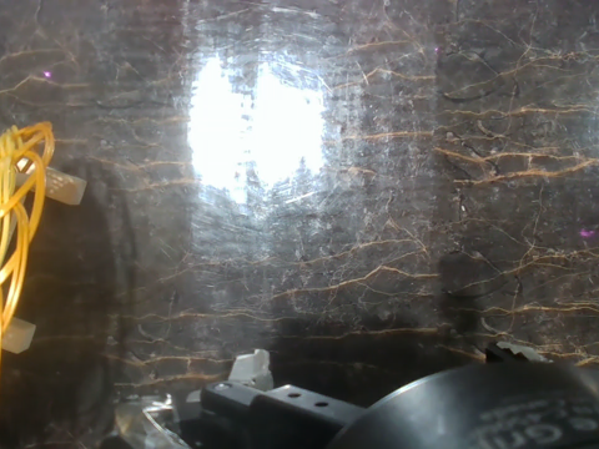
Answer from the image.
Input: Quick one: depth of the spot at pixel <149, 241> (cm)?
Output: about 42.0 cm
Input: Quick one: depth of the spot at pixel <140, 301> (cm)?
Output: about 42.0 cm
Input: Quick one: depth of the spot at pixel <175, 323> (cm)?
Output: about 42.1 cm
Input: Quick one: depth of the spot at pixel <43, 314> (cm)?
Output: about 41.9 cm
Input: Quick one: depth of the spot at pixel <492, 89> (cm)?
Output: about 42.6 cm
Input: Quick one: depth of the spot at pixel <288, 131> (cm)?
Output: about 42.2 cm
